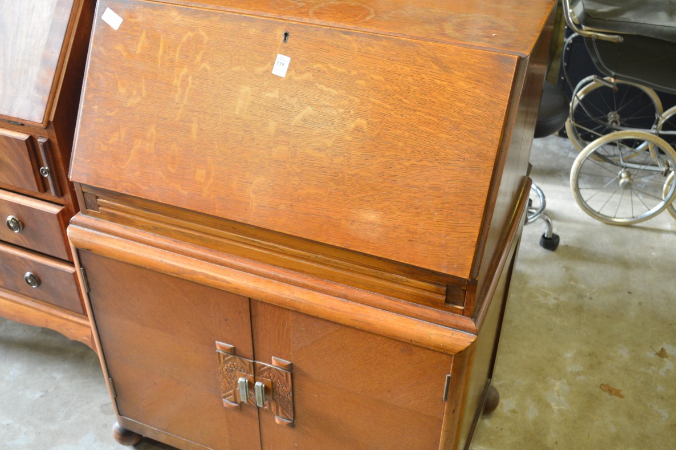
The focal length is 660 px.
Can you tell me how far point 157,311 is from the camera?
1486 mm

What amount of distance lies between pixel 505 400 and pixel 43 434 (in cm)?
139

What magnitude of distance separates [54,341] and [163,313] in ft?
3.09

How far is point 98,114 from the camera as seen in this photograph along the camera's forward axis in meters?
1.34

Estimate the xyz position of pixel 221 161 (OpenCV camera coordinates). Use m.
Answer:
(-0.22, -0.12, 1.26)

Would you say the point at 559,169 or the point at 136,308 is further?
the point at 559,169

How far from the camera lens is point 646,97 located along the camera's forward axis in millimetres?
3327

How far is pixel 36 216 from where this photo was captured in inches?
62.9

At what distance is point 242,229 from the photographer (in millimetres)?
1287

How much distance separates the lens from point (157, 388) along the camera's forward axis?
1.65 m

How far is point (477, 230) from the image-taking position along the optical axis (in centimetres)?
111

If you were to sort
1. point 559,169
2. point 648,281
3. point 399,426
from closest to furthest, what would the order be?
point 399,426 → point 648,281 → point 559,169

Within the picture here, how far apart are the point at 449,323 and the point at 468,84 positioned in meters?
0.42

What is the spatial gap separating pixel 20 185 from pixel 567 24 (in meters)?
2.43

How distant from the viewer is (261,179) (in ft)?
4.04

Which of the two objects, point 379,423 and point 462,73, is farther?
point 379,423

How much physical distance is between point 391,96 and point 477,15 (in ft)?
0.86

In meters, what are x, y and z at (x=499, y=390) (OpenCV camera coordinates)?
(0.51, 0.52, 2.08)

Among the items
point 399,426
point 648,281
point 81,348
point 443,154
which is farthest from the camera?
point 648,281

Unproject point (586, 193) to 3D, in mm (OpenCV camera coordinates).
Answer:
(1159, -145, 3126)

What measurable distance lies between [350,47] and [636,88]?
258 cm

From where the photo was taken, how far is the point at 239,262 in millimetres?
1332

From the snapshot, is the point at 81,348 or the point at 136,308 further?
the point at 81,348
